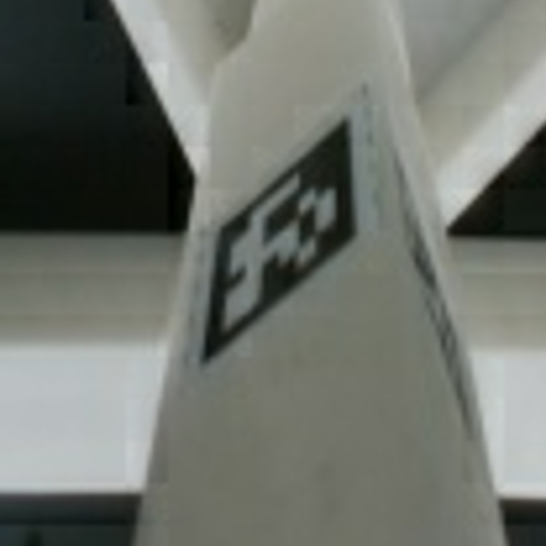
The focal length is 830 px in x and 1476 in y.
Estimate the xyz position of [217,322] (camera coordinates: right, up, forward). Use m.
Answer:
(-0.006, -0.003, 0.087)

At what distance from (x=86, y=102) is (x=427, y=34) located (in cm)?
7.9

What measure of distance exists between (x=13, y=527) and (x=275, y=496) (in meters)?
0.166

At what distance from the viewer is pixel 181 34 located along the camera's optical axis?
166 mm

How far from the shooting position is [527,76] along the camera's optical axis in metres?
0.161

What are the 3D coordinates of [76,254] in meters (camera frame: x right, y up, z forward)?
(-0.046, 0.003, 0.201)

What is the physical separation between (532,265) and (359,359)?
0.116 metres

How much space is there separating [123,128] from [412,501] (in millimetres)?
138

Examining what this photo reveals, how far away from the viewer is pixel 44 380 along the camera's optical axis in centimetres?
18.2

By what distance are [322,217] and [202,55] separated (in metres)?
0.091

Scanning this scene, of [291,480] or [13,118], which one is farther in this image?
[13,118]

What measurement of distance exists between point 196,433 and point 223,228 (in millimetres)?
15

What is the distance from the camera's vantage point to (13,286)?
0.196m

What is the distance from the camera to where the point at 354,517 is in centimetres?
7.1

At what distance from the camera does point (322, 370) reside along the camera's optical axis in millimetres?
85

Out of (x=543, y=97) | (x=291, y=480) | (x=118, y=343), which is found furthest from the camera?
(x=118, y=343)

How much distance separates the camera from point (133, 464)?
0.184m

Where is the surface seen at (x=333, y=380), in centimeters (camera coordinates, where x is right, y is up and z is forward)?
(0.6, -0.6, 8.3)

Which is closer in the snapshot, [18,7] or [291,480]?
[291,480]

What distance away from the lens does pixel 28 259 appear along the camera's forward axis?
0.657 ft

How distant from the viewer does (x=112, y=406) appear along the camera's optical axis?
18.1 centimetres

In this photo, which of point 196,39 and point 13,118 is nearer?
point 196,39

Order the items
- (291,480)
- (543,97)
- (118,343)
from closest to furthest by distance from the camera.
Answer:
(291,480) → (543,97) → (118,343)
